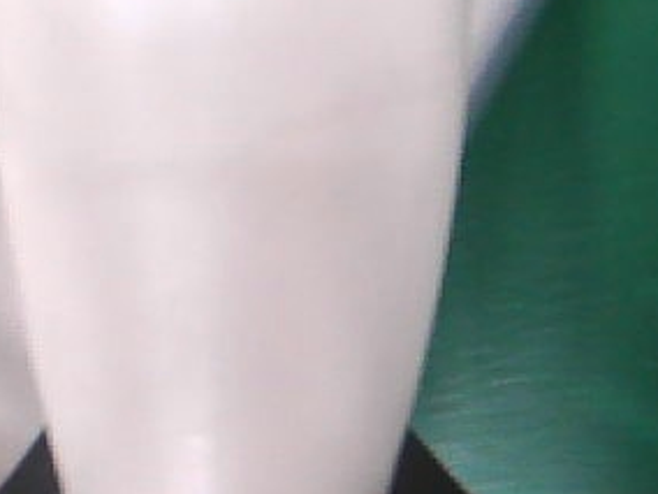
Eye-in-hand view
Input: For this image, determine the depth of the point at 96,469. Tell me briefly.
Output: It's roughly 97 mm from the lens.
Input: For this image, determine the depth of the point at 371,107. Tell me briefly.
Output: It's roughly 82 mm from the lens.
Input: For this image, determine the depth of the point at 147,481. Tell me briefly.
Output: It's roughly 86 mm from the lens.
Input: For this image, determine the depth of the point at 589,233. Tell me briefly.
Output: It's roughly 190 mm from the lens.
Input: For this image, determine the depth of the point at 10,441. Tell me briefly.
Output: It's roughly 186 mm from the lens.
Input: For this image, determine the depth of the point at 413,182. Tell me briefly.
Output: It's roughly 86 mm from the lens.
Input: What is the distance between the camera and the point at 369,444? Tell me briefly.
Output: 103 mm or so.
